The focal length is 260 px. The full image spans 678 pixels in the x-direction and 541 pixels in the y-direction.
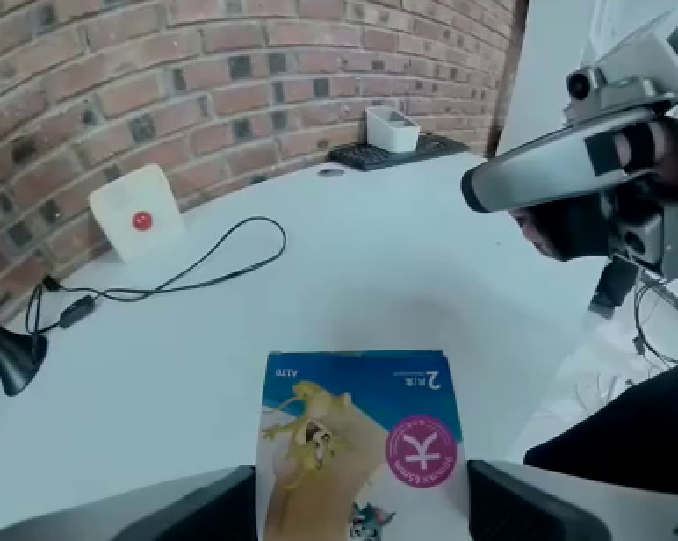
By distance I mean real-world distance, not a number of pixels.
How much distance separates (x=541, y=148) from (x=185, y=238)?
459 mm

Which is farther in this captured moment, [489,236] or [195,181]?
[195,181]

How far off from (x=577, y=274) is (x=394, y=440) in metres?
0.42

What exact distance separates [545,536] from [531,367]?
0.725 feet

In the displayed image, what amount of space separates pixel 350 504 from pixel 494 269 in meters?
0.33

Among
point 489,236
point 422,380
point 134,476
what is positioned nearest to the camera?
point 422,380

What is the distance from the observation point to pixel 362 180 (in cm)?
55.7

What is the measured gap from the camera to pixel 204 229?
428 mm

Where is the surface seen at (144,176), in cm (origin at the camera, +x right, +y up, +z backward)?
(-31.0, 16.5, -38.5)

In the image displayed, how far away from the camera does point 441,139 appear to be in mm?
802

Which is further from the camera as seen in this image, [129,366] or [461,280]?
[461,280]

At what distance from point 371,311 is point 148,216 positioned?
357 mm

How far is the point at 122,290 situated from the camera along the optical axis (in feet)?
1.04

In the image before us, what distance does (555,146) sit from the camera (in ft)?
0.30

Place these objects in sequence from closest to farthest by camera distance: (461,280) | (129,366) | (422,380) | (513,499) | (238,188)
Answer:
(513,499) < (422,380) < (129,366) < (461,280) < (238,188)

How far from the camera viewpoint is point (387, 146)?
66.0cm

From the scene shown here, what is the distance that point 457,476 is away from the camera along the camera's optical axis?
2.91 inches

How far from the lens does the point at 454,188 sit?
20.91 inches

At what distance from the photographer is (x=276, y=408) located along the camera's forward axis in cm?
9.3

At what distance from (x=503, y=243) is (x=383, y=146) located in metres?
0.43

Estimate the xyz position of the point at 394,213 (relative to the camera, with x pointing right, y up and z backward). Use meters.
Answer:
(0.089, 0.096, -0.437)

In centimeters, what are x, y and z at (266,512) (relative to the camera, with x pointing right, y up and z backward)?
(-2.9, -8.7, -7.0)

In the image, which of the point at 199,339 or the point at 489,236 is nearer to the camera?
the point at 199,339
